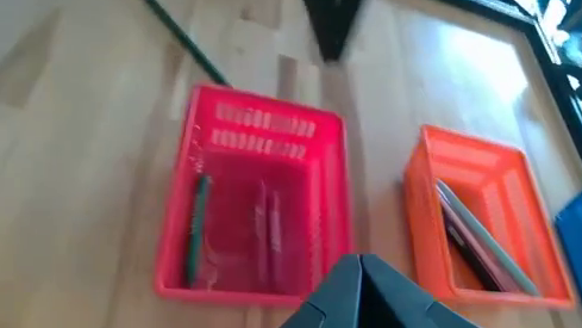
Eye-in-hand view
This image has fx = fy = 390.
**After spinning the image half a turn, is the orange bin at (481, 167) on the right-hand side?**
no

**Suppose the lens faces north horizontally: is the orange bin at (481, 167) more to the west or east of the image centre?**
east

